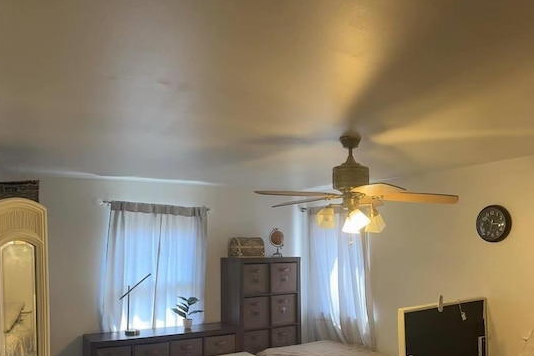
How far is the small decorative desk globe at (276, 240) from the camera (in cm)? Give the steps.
Edge pixels: (276, 227), (276, 256)
Actual size ≈ 33.9 cm
Apparent size = 256 − 227 = 29 px
Focal length ≈ 450 px
Distance = focal length × actual size ÷ apparent size = 450 × 33.9 ÷ 29 = 526.0 cm
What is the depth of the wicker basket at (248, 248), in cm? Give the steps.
Edge pixels: (227, 247), (265, 247)
Actual size ≈ 41.6 cm
Apparent size = 265 − 227 = 38 px
Distance = focal length × actual size ÷ apparent size = 450 × 41.6 ÷ 38 = 492.6 cm
